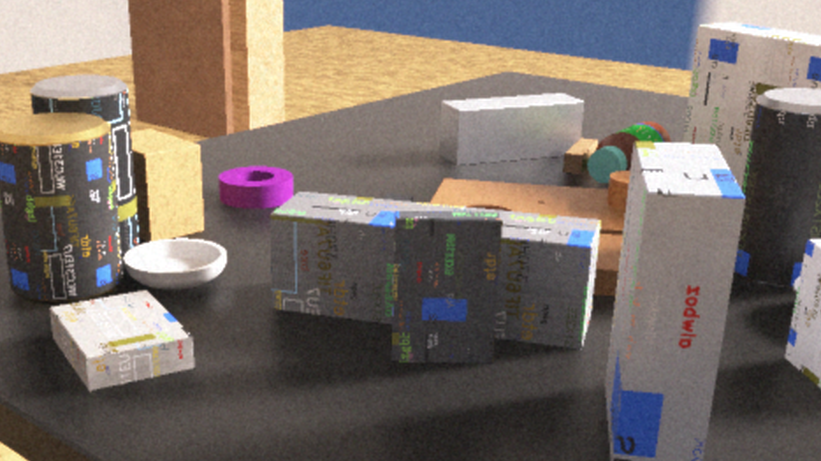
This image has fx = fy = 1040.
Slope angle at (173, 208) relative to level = 90°
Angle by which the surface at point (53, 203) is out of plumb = 0°
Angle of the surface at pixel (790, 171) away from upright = 0°
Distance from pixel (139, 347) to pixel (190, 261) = 18 cm
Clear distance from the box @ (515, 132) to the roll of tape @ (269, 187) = 18 cm
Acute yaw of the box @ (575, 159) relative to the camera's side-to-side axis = 69°
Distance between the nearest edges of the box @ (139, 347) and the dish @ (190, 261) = 4 cm
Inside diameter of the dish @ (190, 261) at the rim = 6 cm
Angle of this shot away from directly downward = 72°
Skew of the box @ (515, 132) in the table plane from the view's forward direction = 68°
